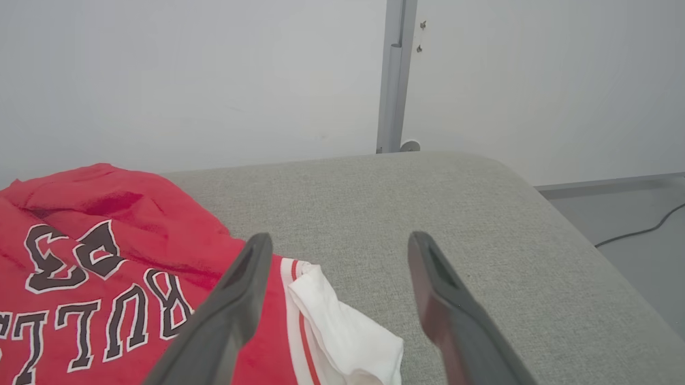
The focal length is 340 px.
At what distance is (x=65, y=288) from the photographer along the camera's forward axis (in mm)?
251

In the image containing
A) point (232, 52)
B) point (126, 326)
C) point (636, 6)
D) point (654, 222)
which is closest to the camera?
point (126, 326)

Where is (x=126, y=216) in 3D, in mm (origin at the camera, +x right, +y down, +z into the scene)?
(-205, 23, 312)

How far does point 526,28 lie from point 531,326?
0.546 m

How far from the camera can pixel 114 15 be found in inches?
16.71

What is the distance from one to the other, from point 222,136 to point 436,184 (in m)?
0.360

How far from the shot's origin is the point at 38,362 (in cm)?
20.8

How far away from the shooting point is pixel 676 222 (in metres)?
0.846

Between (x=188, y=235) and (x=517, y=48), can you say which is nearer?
(x=188, y=235)

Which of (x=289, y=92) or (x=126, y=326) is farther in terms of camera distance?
(x=289, y=92)

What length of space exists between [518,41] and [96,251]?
0.695 m

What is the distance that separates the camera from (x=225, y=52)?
0.484 meters

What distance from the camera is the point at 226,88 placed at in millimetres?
515

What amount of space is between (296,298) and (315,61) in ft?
1.303

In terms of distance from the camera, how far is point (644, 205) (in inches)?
35.34

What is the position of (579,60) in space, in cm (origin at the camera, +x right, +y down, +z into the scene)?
(45.9, -25.5, 64.8)

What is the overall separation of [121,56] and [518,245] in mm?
555

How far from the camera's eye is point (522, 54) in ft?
2.036

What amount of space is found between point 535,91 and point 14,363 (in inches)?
32.34

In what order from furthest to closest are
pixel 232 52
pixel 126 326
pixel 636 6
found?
pixel 636 6 > pixel 232 52 > pixel 126 326

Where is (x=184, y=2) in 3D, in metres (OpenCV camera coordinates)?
(-0.213, -0.256, 0.435)

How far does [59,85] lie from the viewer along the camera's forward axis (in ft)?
1.505
